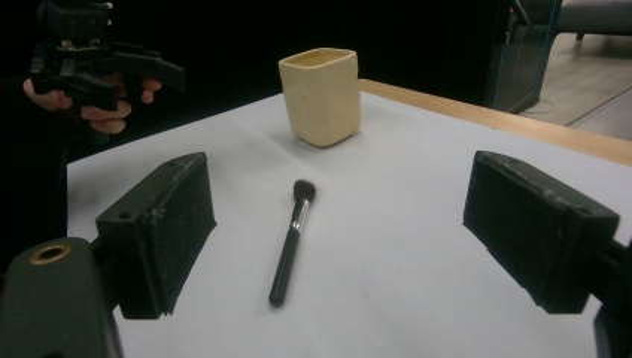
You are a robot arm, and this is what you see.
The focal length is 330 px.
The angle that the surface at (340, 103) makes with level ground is 88 degrees.
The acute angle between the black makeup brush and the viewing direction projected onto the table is 10 degrees.
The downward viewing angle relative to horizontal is 31 degrees.
